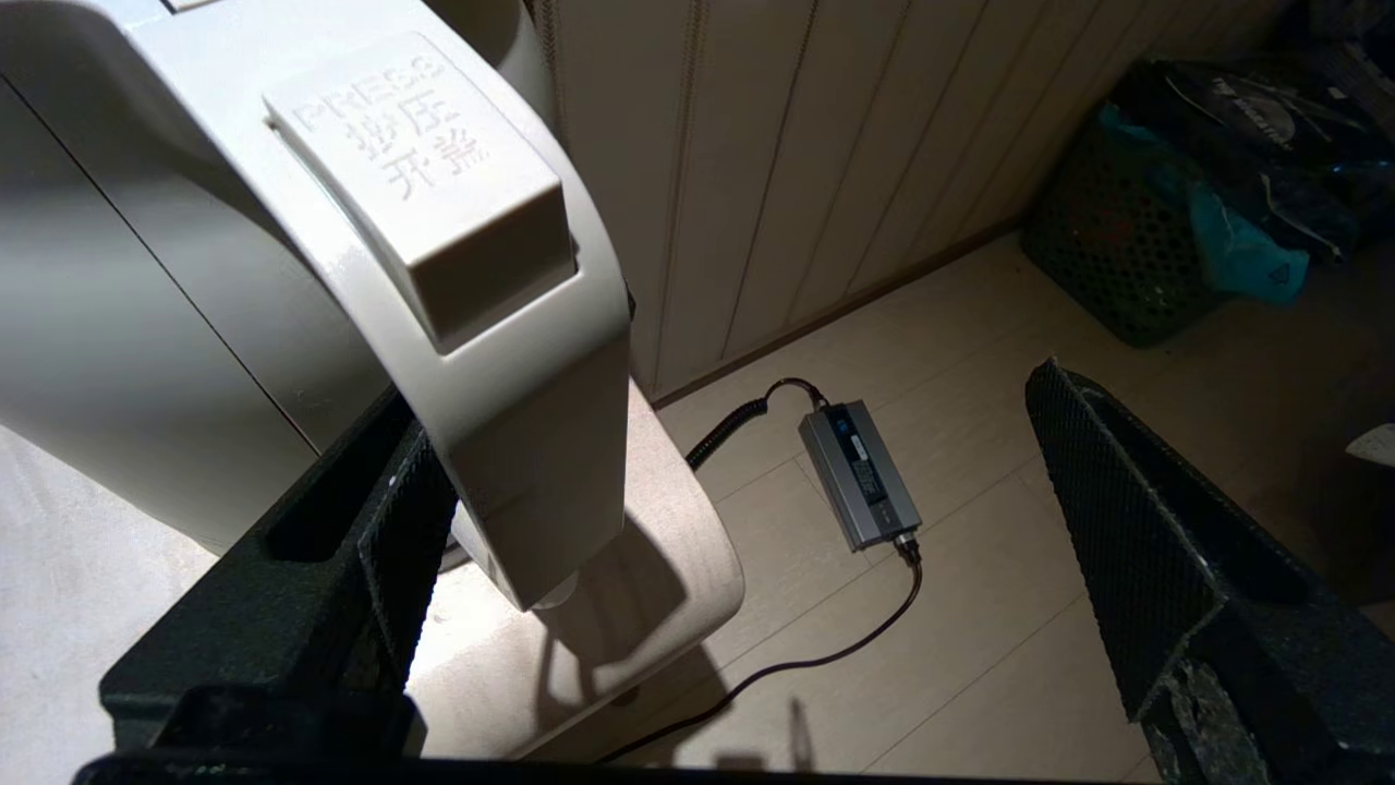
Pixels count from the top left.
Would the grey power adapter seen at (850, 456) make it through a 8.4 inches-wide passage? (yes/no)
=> yes
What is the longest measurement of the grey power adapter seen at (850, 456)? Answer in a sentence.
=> Based on the photo, the length of the grey power adapter seen at (850, 456) is estimated at 9.0 inches.
